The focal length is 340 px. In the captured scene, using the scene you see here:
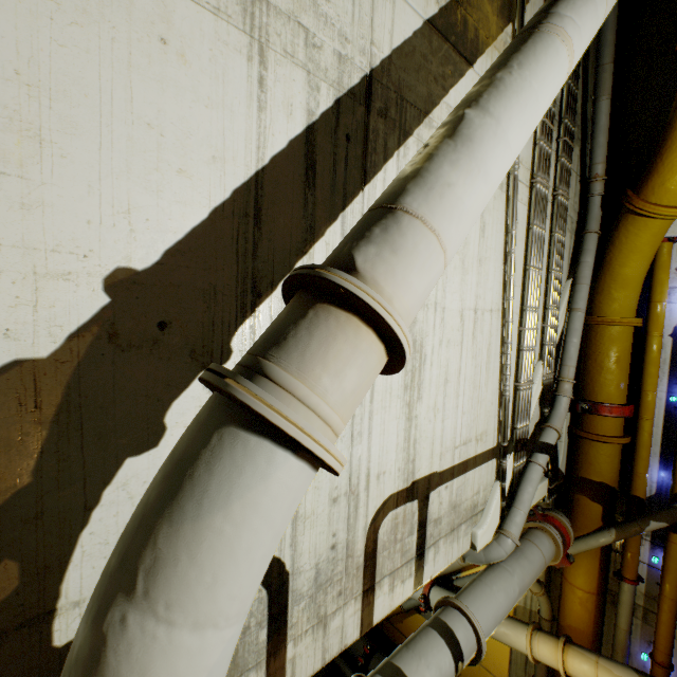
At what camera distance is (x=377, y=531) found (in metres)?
3.38

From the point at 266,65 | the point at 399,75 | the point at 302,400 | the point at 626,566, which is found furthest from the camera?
the point at 626,566

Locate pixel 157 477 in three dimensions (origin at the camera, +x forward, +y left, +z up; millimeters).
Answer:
(1108, 594, -455)

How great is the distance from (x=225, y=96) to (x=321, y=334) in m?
1.84

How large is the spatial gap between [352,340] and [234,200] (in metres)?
1.49

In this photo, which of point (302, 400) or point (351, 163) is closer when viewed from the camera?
point (302, 400)

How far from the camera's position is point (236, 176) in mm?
2182

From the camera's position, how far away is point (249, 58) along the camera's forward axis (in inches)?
85.6

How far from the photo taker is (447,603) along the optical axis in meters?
3.99

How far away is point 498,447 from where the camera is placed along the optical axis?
16.6ft

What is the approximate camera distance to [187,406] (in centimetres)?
210

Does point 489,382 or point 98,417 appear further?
point 489,382

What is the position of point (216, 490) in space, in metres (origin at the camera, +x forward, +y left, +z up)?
(1.01, 0.37, -0.45)

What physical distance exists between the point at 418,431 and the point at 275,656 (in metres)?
2.28

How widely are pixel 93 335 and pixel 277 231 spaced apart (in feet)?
4.25

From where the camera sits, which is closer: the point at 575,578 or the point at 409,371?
the point at 409,371

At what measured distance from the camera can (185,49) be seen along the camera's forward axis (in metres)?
1.93

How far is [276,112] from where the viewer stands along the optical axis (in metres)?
2.33

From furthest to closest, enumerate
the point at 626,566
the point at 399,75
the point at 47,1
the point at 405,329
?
the point at 626,566 > the point at 399,75 > the point at 47,1 > the point at 405,329

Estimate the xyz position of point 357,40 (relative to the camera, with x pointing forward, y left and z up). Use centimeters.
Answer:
(273, -15, 240)

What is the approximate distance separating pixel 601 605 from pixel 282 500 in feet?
28.9

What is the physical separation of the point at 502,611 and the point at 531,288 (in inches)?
168

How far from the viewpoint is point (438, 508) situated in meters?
4.09
